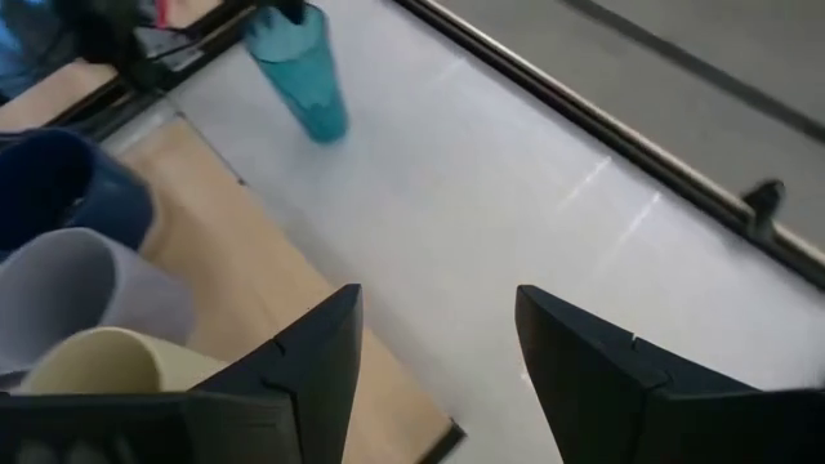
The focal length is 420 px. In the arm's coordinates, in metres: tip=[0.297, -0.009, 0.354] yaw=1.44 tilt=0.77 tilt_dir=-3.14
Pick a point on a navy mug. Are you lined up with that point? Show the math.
Navy mug: at (67, 187)
Spot straight below the gripper: (466, 383)
Gap right in the picture ≈ -0.332 m
Gap up in the picture ≈ 0.150 m
Picture right, in the arm's axes = (cos(yaw), sin(yaw)) = (cos(1.44), sin(1.44)) = (0.130, 0.991)
Picture up, in the arm's axes = (-sin(yaw), cos(yaw)) = (-0.991, 0.130)
Move = gap right × picture right + gap up × picture up = -0.332 × (0.130, 0.991) + 0.150 × (-0.991, 0.130) = (-0.192, -0.310) m
New position = tip + move = (0.297, -0.009) + (-0.192, -0.310) = (0.105, -0.319) m
Distance to move = √((-0.192)² + (-0.310)²) = 0.365 m
Lined up (within 0.02 m)? 0.365 ≥ 0.02, so no
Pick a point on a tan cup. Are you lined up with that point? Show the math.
Tan cup: at (110, 360)
Spot straight below the gripper: (466, 383)
Gap right in the picture ≈ -0.180 m
Gap up in the picture ≈ -0.003 m
Picture right, in the arm's axes = (cos(yaw), sin(yaw)) = (cos(1.44), sin(1.44)) = (0.130, 0.991)
Picture up, in the arm's axes = (-sin(yaw), cos(yaw)) = (-0.991, 0.130)
Move = gap right × picture right + gap up × picture up = -0.180 × (0.130, 0.991) + (-0.003) × (-0.991, 0.130) = (-0.020, -0.179) m
New position = tip + move = (0.297, -0.009) + (-0.020, -0.179) = (0.277, -0.188) m
Distance to move = √((-0.020)² + (-0.179)²) = 0.180 m
Lined up (within 0.02 m)? 0.180 ≥ 0.02, so no
